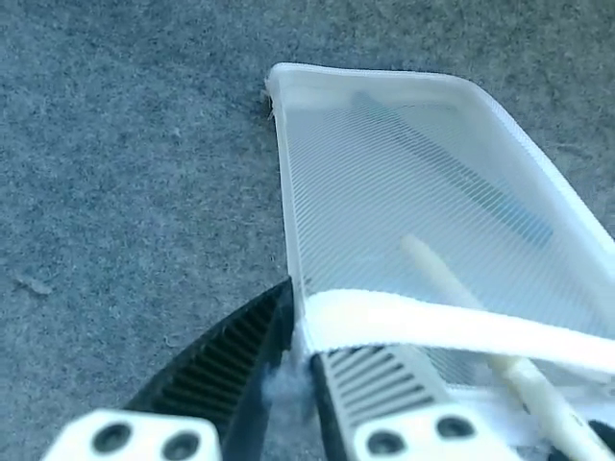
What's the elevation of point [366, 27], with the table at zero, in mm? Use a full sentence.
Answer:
Measured up from the table, point [366, 27] is at 0 mm.
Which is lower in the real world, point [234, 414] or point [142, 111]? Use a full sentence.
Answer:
Of point [234, 414] and point [142, 111], point [142, 111] is lower.
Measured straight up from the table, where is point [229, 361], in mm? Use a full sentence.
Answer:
Measured up from the table, point [229, 361] is at 170 mm.
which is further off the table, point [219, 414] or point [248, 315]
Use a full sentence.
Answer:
Of point [219, 414] and point [248, 315], point [219, 414] is higher.
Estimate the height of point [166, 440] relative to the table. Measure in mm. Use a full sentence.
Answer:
Relative to the table, the height of point [166, 440] is 196 mm.
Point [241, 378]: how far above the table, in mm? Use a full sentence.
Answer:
Measured up from the table, point [241, 378] is at 173 mm.
